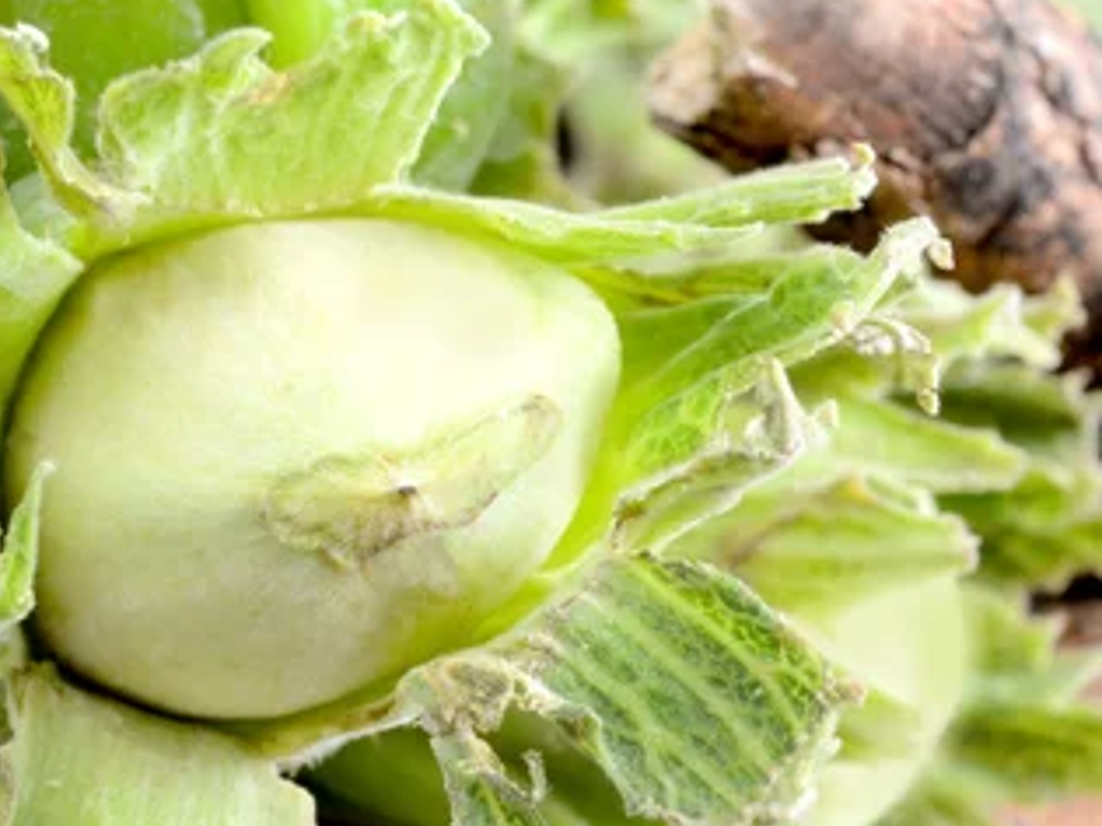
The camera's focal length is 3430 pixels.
Estimate the pale green nut at x=306, y=456's real width, not how big it looks in the image. Use a full sentence.
Width-wise, the pale green nut at x=306, y=456 comes in at 1.7 centimeters.
Compute the depth of the pale green nut at x=306, y=456 in camera coordinates. Use a full sentence.
The camera's distance to the pale green nut at x=306, y=456 comes out to 9.3 centimeters.
